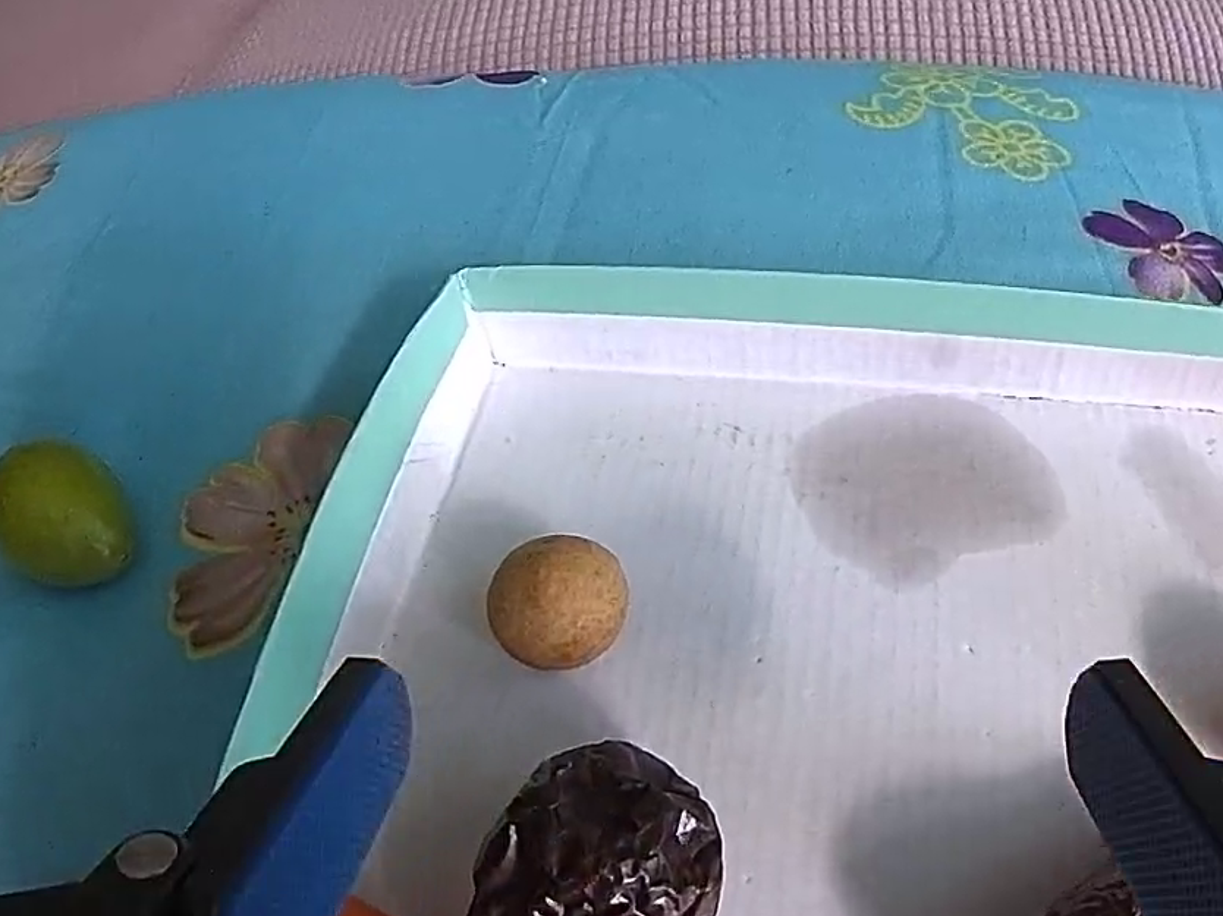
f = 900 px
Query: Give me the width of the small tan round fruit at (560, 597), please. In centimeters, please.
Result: 2.7cm
